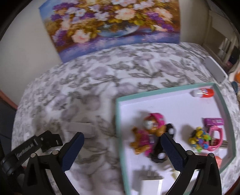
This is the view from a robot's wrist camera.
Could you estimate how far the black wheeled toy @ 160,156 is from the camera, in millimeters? 119 mm
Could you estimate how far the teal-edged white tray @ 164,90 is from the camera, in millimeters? 177 mm
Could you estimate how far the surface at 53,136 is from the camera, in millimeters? 153 mm
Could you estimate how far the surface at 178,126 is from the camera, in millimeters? 163 mm
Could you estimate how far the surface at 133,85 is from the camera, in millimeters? 226 mm
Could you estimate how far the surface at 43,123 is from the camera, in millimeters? 229 mm
